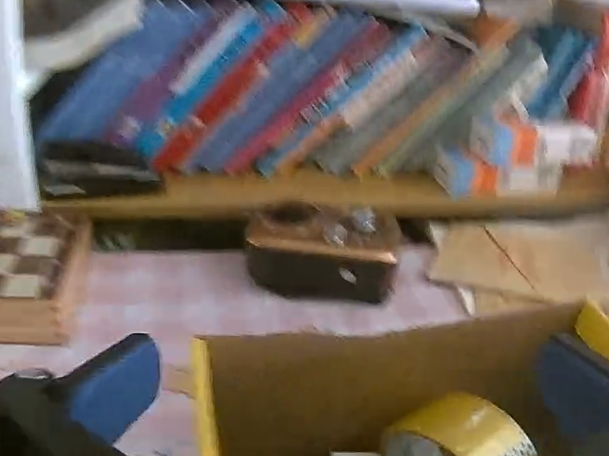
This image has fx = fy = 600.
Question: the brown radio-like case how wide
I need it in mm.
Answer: 81 mm

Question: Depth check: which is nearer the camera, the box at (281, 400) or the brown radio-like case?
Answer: the box

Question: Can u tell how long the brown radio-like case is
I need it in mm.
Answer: 131 mm

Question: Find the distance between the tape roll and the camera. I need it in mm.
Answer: 282 mm

